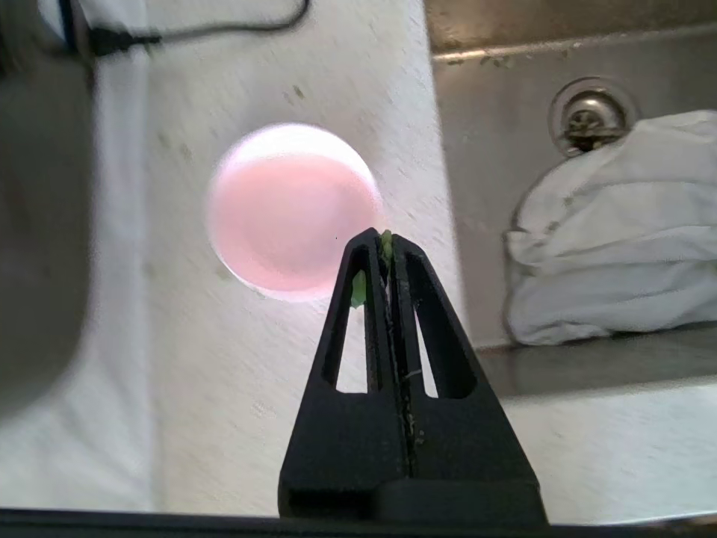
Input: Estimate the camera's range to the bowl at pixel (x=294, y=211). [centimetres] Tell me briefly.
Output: About 38.5 cm from the camera.
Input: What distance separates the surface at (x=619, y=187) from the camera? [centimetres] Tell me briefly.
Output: 65.4 cm or so.
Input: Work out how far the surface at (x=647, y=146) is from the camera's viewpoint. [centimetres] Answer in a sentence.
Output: That's 66.2 cm.
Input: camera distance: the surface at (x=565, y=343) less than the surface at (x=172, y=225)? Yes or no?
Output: No
